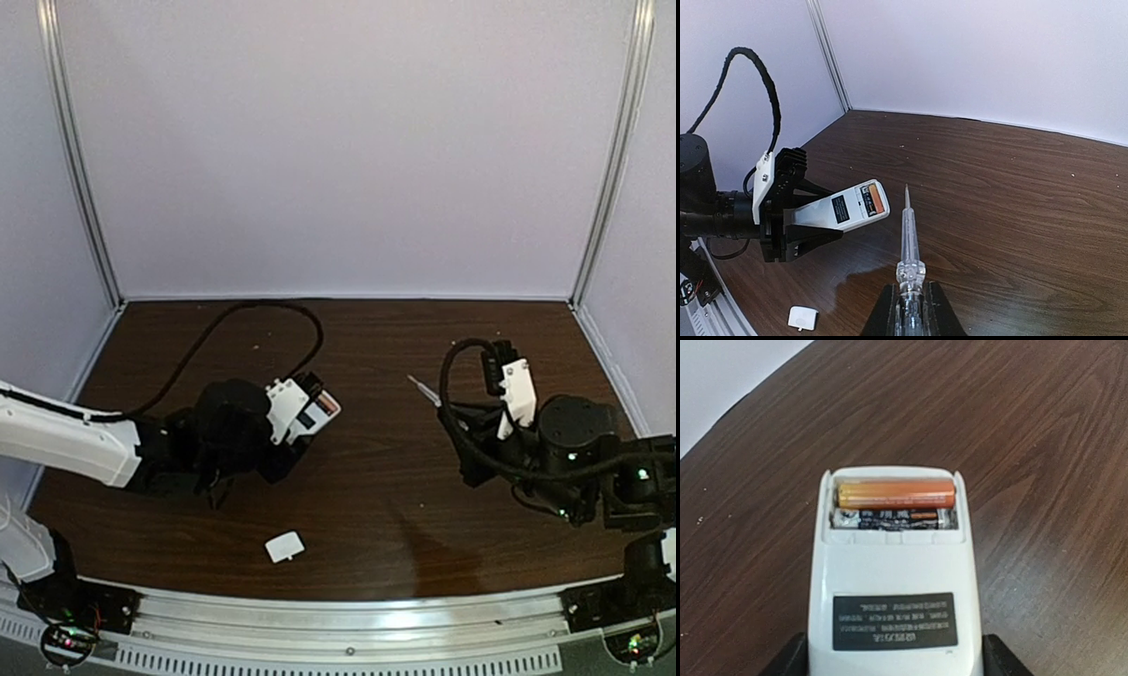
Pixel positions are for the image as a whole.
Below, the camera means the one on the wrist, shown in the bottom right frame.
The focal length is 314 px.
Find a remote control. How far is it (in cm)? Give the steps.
Location: (893, 582)
Endpoints: (810, 584), (977, 584)
Apparent span = 977 − 810 = 167 px
Actual span ≈ 5.3 cm
Distance = focal length × actual span ÷ apparent span = 314 × 5.3 ÷ 167 = 10.0 cm
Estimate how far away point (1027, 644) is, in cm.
17.1
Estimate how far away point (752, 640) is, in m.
0.230
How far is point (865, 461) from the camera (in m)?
0.295
